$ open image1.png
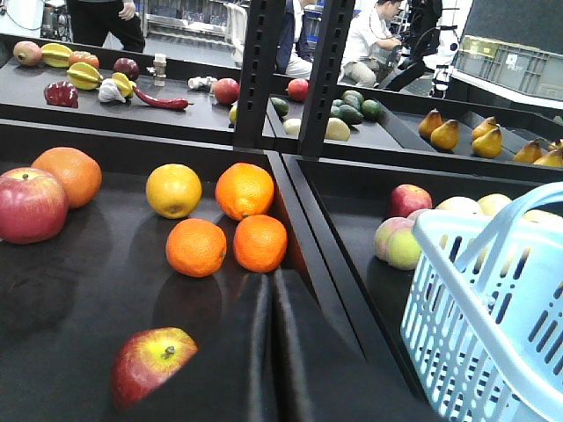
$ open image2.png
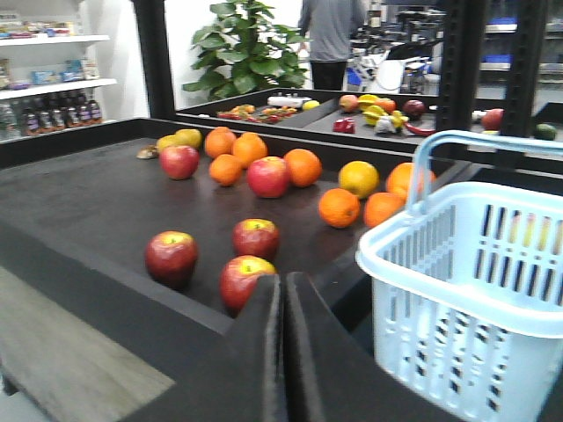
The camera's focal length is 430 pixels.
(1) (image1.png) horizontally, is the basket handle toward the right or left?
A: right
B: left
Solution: A
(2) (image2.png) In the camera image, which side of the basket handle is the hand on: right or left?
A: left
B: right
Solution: A
